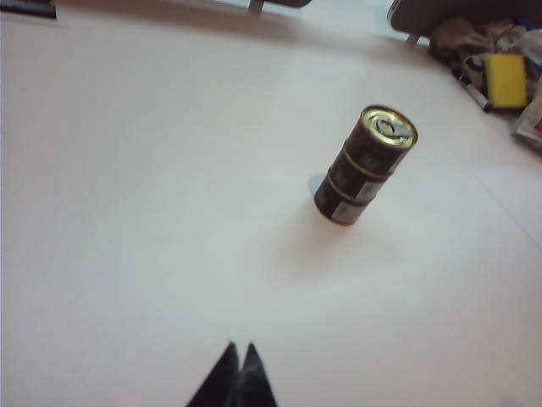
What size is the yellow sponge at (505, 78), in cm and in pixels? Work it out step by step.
Actual size ≈ 10.6 cm
Edges: (504, 54), (507, 108)
Size in the image = √((507 - 504)² + (108 - 54)²) = 54 px
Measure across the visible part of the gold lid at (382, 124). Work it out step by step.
Actual size ≈ 5.3 cm
Edges: (362, 114), (416, 141)
Size in the image = √((416 - 362)² + (141 - 114)²) = 60 px
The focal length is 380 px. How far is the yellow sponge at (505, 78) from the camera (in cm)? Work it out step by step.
Depth = focal length × actual size / size in the image = 380 × 10.6 / 54 = 74.6 cm
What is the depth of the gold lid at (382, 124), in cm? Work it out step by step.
Depth = focal length × actual size / size in the image = 380 × 5.3 / 60 = 33.6 cm
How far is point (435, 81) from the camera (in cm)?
77.5
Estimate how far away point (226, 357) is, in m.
0.26
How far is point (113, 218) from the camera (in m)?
0.30
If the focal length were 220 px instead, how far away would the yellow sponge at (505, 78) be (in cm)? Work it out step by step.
Depth = focal length × actual size / size in the image = 220 × 10.6 / 54 = 43.2 cm
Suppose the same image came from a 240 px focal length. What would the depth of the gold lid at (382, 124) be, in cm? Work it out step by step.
Depth = focal length × actual size / size in the image = 240 × 5.3 / 60 = 21.2 cm
